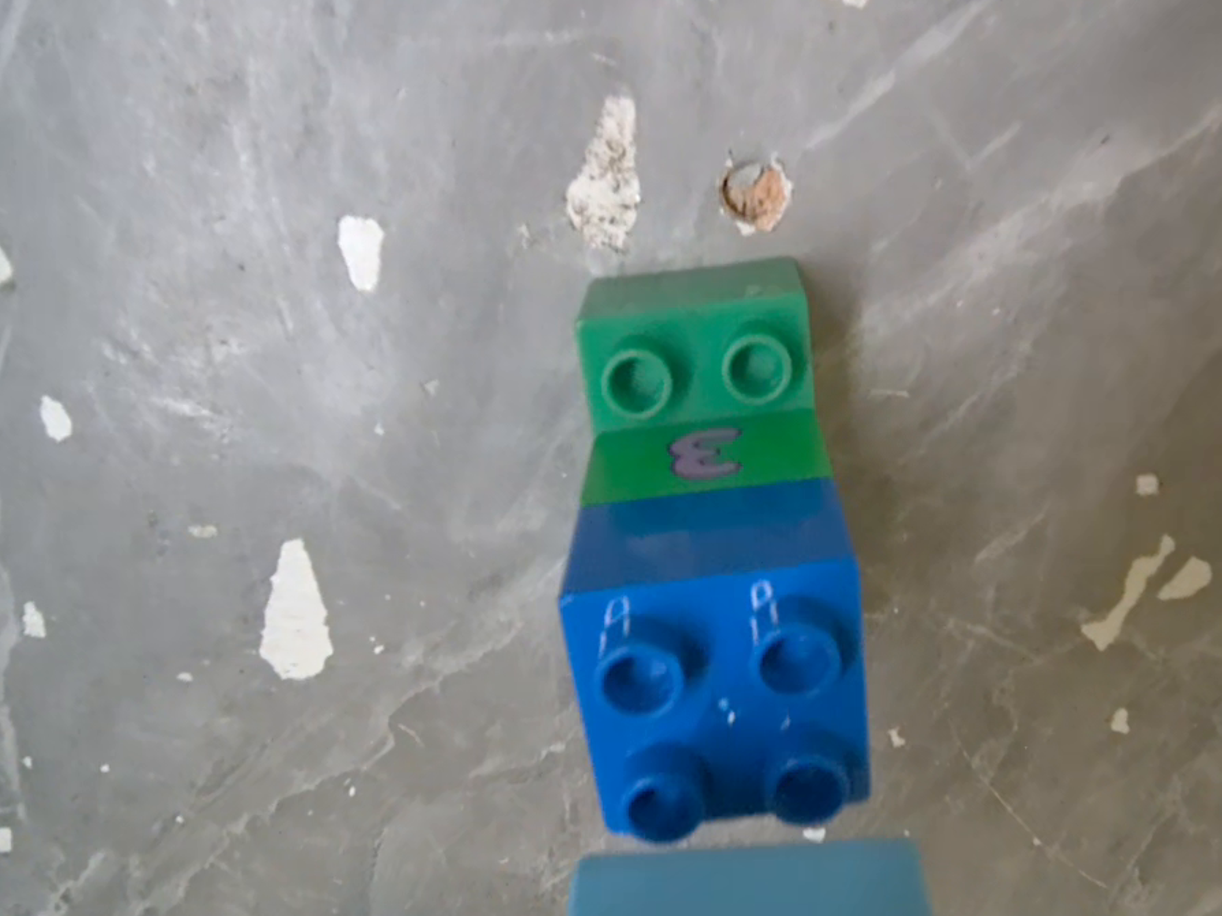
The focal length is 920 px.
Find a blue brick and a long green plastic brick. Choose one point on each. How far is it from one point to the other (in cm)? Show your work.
Blue brick: pixel (715, 622), depth ≈ 10.4 cm
Long green plastic brick: pixel (697, 343), depth ≈ 12.6 cm
Offset across the image ≈ 3.2 cm
Depth offset = 12.6 − 10.4 = 2.2 cm
Straight-line distance = √(offset across the image² + depth offset²) = √(3.2² + 2.2²) = 3.9 cm
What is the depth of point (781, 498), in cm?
11.3
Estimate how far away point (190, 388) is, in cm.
14.6
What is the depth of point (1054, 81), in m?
0.14
